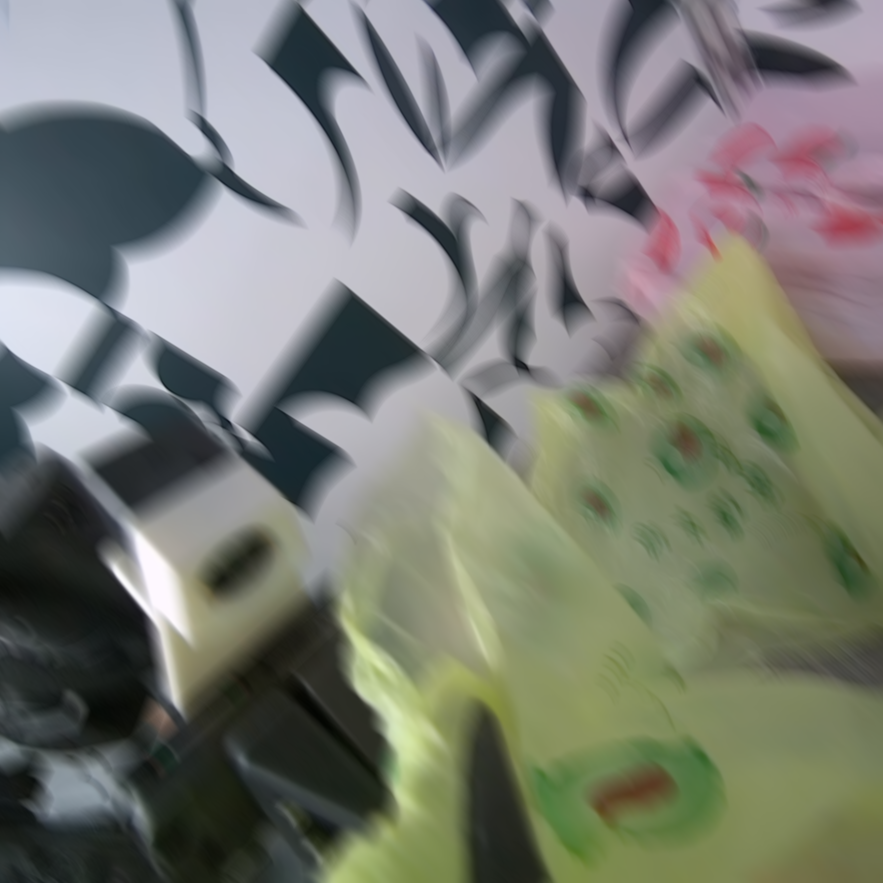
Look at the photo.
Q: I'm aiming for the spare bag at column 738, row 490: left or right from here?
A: right
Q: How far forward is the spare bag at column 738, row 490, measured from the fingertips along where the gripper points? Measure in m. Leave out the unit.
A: 0.297
